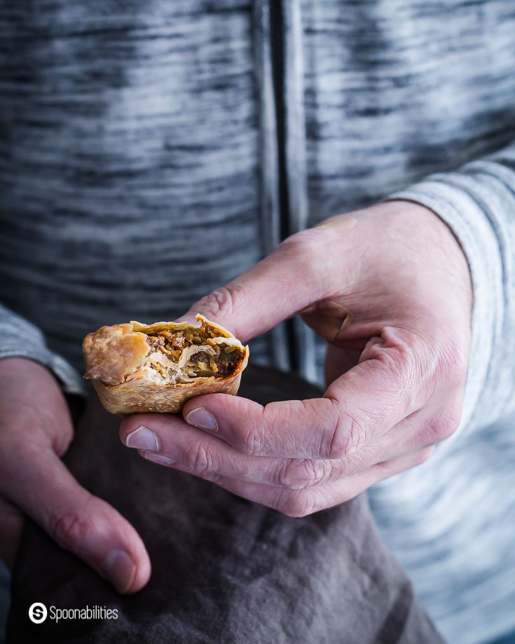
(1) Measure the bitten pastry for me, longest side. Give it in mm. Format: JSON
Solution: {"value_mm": 62}
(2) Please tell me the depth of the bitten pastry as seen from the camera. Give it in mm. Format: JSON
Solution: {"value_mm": 328}
